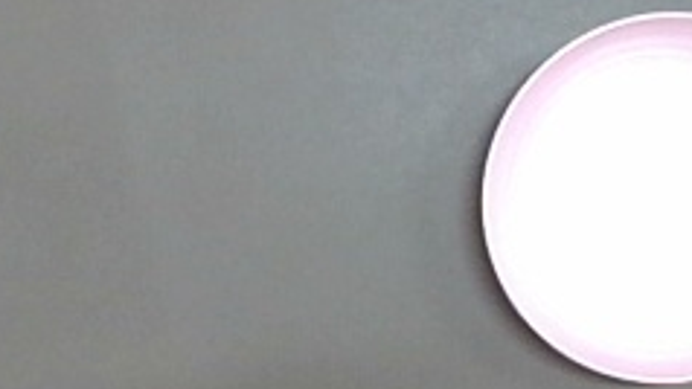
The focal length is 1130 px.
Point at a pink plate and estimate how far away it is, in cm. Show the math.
Pixel: (670, 172)
Edge pixels: (668, 13), (668, 381)
Apparent span = 381 − 13 = 368 px
Real span ≈ 19.6 cm
Depth = focal length × real span ÷ apparent span = 1130 × 19.6 ÷ 368 = 60.2 cm
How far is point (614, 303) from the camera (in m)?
0.612
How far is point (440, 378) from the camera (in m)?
0.630
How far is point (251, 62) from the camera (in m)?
0.616
